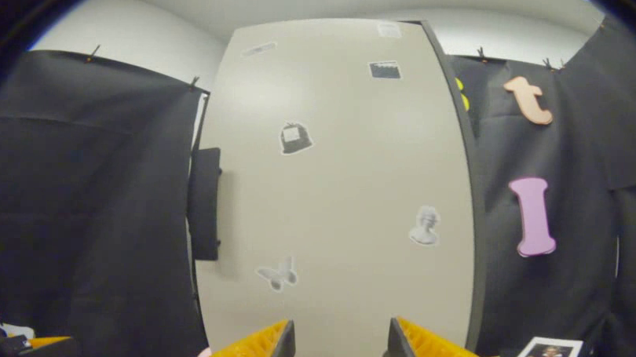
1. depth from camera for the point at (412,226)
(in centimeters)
27.3 centimeters
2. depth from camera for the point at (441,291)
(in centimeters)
24.0 centimeters
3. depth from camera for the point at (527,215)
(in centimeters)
55.7 centimeters
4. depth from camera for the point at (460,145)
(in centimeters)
28.3 centimeters
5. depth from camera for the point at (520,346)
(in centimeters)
43.1 centimeters
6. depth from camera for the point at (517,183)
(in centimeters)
60.6 centimeters
